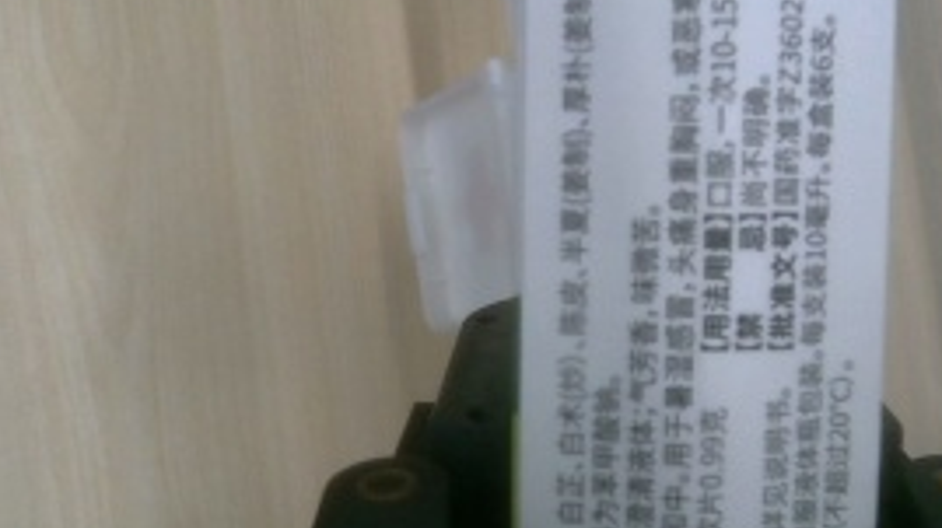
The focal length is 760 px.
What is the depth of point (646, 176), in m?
0.064
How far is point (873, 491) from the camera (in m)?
0.068
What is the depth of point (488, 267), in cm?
22.0
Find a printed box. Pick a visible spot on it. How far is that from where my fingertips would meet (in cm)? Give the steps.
Where the fingertips would meet: pixel (619, 351), depth ≈ 11.2 cm
Printed box: pixel (702, 239), depth ≈ 6.4 cm
Ahead = object depth − fingertip depth = 6.4 − 11.2 = -4.8 cm
Right of the fingertips ≈ 0.3 cm
Down from the fingertips ≈ -1.2 cm
Straight-line distance = √(ahead² + right² + down²) = √((-4.8)² + 0.3² + (-1.2)²) = 5.0 cm
